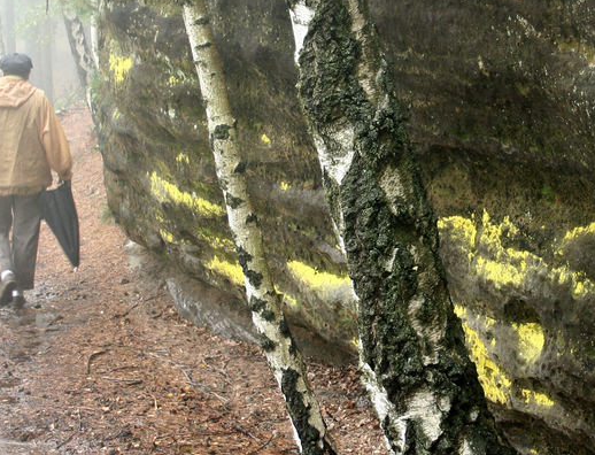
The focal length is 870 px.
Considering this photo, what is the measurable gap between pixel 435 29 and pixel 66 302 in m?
6.34

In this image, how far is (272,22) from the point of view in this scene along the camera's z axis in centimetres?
674

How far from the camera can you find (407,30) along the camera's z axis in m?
5.58

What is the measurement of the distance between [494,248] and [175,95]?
3.97 meters

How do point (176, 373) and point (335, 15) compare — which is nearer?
point (335, 15)

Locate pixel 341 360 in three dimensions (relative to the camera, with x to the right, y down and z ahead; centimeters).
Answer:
(38, 112, 746)

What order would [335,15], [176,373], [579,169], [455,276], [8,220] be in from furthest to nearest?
[8,220] > [176,373] > [455,276] > [579,169] > [335,15]

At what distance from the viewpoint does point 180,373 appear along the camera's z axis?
8.01 metres

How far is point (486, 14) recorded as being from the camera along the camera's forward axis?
5.02 meters

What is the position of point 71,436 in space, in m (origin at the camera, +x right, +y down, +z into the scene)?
(-1.74, 1.60, 6.92)

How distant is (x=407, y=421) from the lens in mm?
4082

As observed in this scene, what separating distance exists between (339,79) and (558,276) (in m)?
1.88

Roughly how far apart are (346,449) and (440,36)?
115 inches

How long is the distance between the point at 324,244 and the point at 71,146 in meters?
14.0

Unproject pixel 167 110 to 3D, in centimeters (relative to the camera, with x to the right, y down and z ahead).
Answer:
(-127, -115, 856)

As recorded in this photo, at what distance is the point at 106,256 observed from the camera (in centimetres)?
1195

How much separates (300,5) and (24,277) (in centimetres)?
670

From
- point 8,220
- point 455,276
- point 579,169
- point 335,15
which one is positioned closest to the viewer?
point 335,15

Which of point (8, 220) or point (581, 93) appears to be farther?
point (8, 220)

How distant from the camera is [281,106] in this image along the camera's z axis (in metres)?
7.08

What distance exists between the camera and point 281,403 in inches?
284

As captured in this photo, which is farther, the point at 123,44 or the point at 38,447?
the point at 123,44

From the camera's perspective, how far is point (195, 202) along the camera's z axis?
28.4ft
